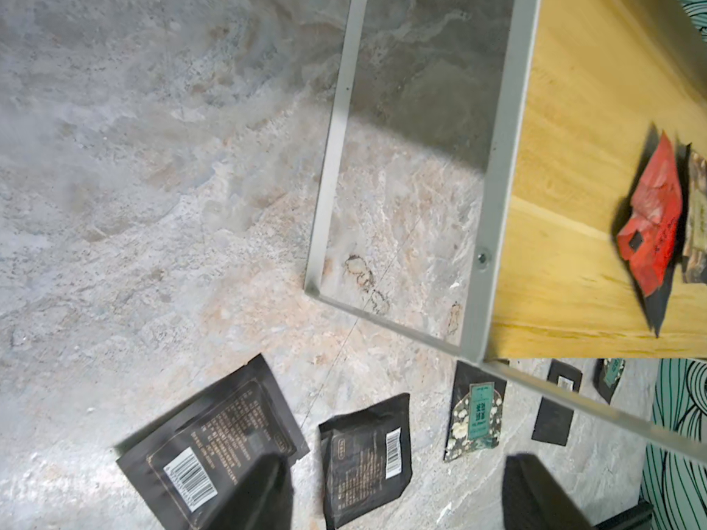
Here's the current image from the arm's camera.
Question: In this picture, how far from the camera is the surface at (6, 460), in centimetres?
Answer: 22.0

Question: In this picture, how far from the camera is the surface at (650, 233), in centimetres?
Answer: 20.2

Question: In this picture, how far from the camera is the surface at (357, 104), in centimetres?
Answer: 29.3

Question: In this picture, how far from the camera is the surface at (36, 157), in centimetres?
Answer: 21.0

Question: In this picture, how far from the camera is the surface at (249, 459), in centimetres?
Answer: 27.8

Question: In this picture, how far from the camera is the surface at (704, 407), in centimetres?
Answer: 65.1

